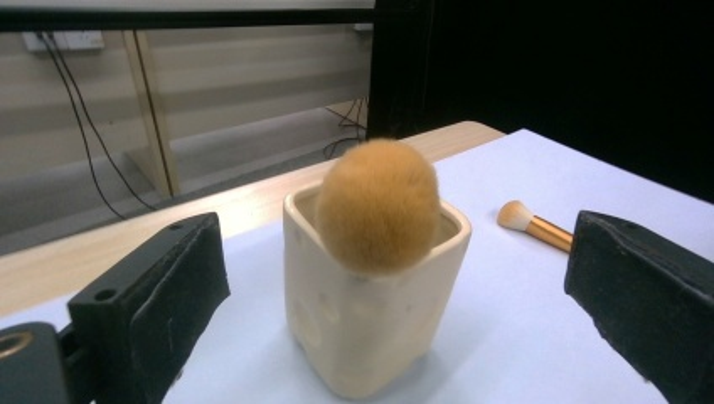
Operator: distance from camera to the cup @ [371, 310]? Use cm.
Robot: 16.5
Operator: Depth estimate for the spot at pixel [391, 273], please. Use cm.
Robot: 11.6
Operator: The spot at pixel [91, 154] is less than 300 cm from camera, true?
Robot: yes
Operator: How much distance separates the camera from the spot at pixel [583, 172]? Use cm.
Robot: 50.4
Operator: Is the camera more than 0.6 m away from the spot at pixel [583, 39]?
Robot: yes
